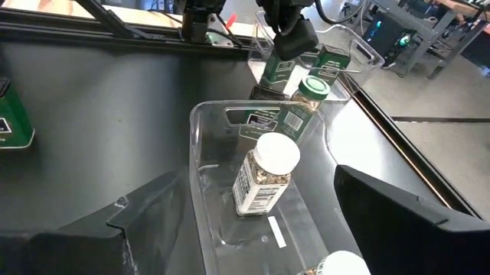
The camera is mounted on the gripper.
Query: Tell me the x, y, z offset in cm from the gripper's fingertips to the white-lidded jar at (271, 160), along camera axes x forward, y right, z up.
Result: (12.9, 1.5, -0.5)
